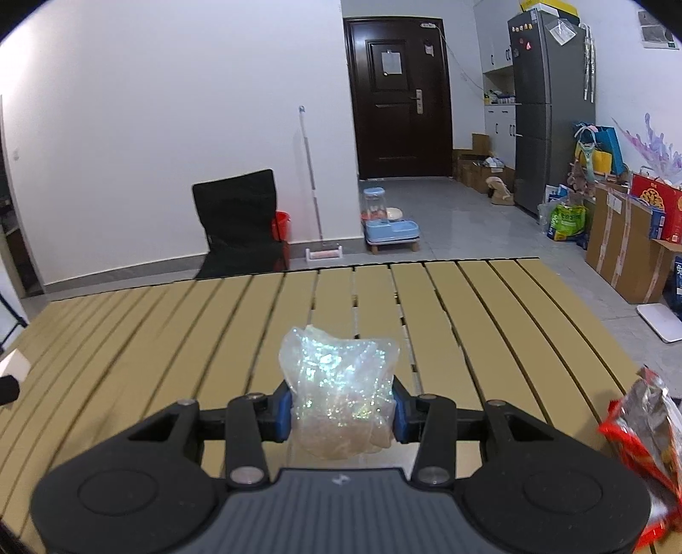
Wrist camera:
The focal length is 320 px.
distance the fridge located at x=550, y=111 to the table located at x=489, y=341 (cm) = 236.6
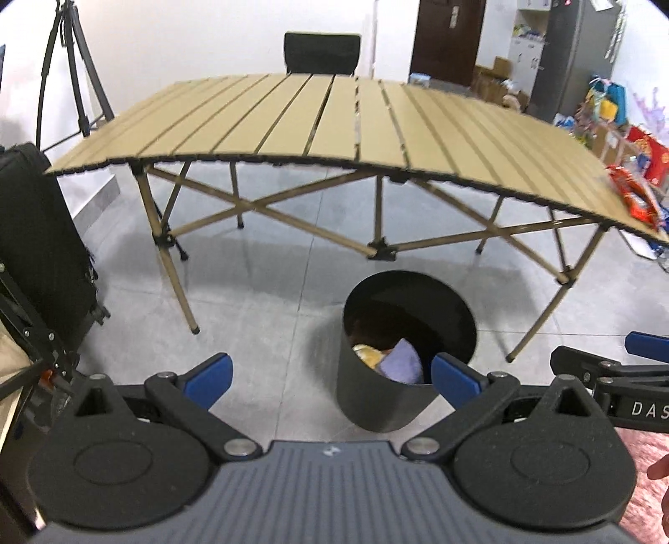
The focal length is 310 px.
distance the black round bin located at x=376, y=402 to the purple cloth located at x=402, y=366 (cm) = 11.2
